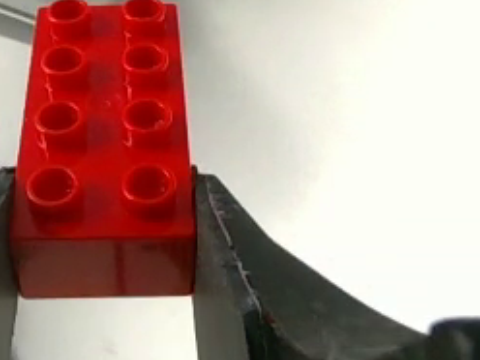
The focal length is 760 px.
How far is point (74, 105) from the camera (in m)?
0.14
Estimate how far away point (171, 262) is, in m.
0.13
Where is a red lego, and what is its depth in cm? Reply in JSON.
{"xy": [103, 219], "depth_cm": 12.9}
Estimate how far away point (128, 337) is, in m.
0.48
